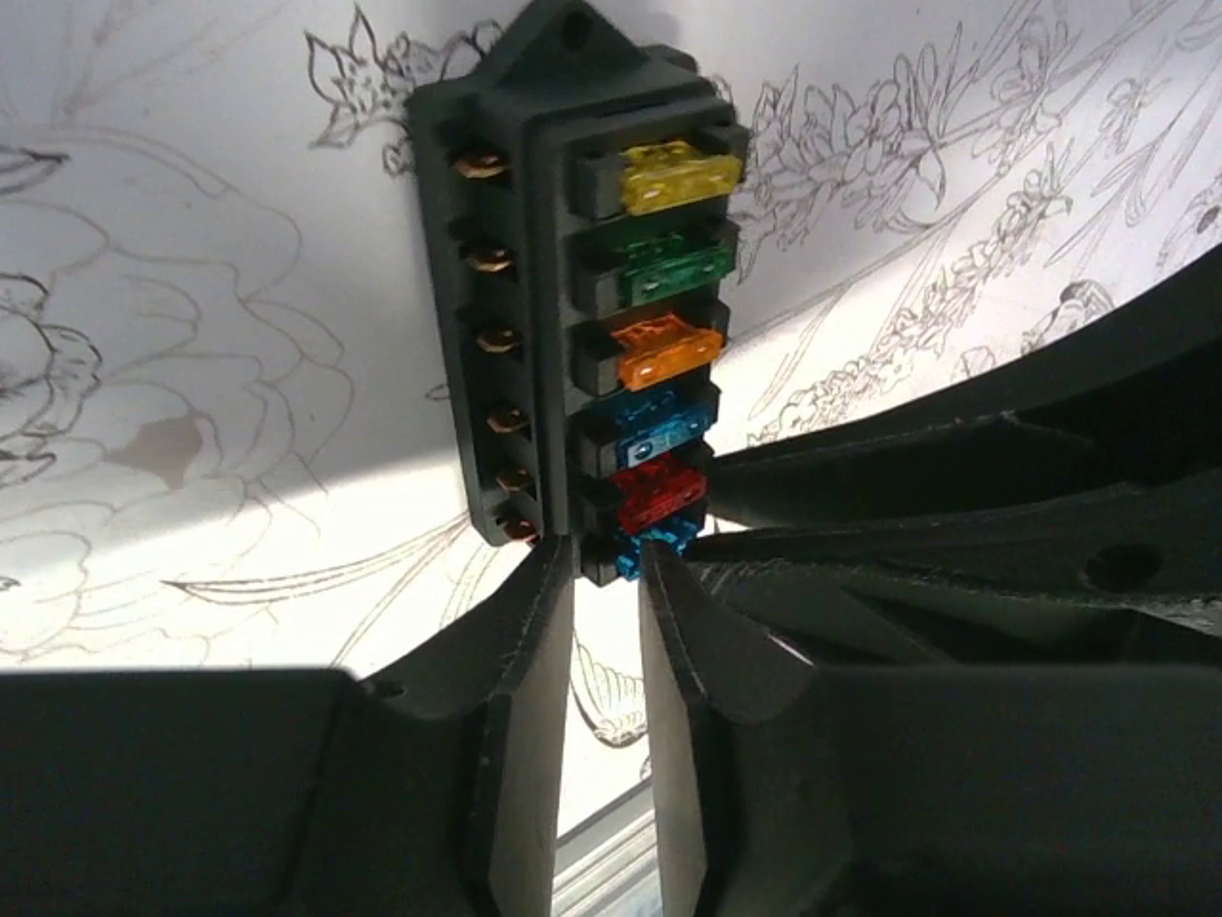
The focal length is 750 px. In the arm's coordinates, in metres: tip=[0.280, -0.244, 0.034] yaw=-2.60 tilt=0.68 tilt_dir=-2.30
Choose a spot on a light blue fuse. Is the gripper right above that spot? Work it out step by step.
Light blue fuse: pixel (625, 564)
Spot straight below the gripper: (580, 551)
Error right in the image ≈ 0.007 m
Error up in the image ≈ -0.003 m
Image right, in the arm's axes = (cos(yaw), sin(yaw)) = (cos(-2.60), sin(-2.60)) = (-0.857, -0.516)
Image up, in the arm's axes = (-sin(yaw), cos(yaw)) = (0.516, -0.857)
Move = error right * image right + error up * image up = 0.007 * (-0.857, -0.516) + (-0.003) * (0.516, -0.857) = (-0.008, -0.001) m
Target = tip + move = (0.280, -0.244) + (-0.008, -0.001) = (0.272, -0.245) m
Length of the move = sqrt((-0.008)^2 + (-0.001)^2) = 0.008 m
Lined up (within 0.02 m)? 0.008 < 0.02, so yes
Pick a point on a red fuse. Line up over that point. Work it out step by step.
Red fuse: pixel (655, 488)
Spot straight below the gripper: (580, 551)
Error right in the image ≈ 0.015 m
Error up in the image ≈ 0.012 m
Image right, in the arm's axes = (cos(yaw), sin(yaw)) = (cos(-2.60), sin(-2.60)) = (-0.857, -0.516)
Image up, in the arm's axes = (-sin(yaw), cos(yaw)) = (0.516, -0.857)
Move = error right * image right + error up * image up = 0.015 * (-0.857, -0.516) + 0.012 * (0.516, -0.857) = (-0.007, -0.018) m
Target = tip + move = (0.280, -0.244) + (-0.007, -0.018) = (0.273, -0.262) m
Length of the move = sqrt((-0.007)^2 + (-0.018)^2) = 0.019 m
Lined up to begin with (within 0.02 m)? 0.019 < 0.02, so yes
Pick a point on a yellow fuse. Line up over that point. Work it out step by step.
Yellow fuse: pixel (673, 172)
Spot straight below the gripper: (580, 551)
Error right in the image ≈ 0.014 m
Error up in the image ≈ 0.073 m
Image right, in the arm's axes = (cos(yaw), sin(yaw)) = (cos(-2.60), sin(-2.60)) = (-0.857, -0.516)
Image up, in the arm's axes = (-sin(yaw), cos(yaw)) = (0.516, -0.857)
Move = error right * image right + error up * image up = 0.014 * (-0.857, -0.516) + 0.073 * (0.516, -0.857) = (0.026, -0.070) m
Target = tip + move = (0.280, -0.244) + (0.026, -0.070) = (0.306, -0.314) m
Length of the move = sqrt(0.026^2 + (-0.070)^2) = 0.075 m
Lined up to begin with (within 0.02 m)? 0.075 >= 0.02, so no
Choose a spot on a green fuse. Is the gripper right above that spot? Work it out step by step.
Green fuse: pixel (673, 262)
Spot straight below the gripper: (580, 551)
Error right in the image ≈ 0.016 m
Error up in the image ≈ 0.059 m
Image right, in the arm's axes = (cos(yaw), sin(yaw)) = (cos(-2.60), sin(-2.60)) = (-0.857, -0.516)
Image up, in the arm's axes = (-sin(yaw), cos(yaw)) = (0.516, -0.857)
Move = error right * image right + error up * image up = 0.016 * (-0.857, -0.516) + 0.059 * (0.516, -0.857) = (0.017, -0.059) m
Target = tip + move = (0.280, -0.244) + (0.017, -0.059) = (0.297, -0.303) m
Length of the move = sqrt(0.017^2 + (-0.059)^2) = 0.061 m
Lined up (within 0.02 m)? 0.061 >= 0.02, so no
